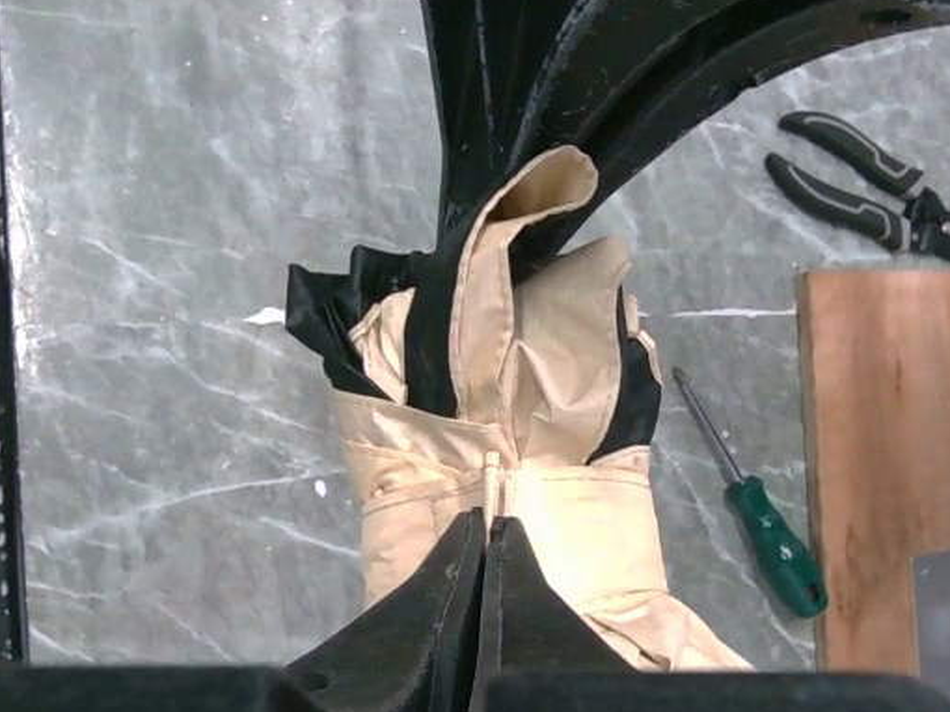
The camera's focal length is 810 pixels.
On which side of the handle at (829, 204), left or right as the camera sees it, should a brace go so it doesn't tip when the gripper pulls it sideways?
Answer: Left.
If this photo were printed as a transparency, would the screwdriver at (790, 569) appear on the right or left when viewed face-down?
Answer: Left.
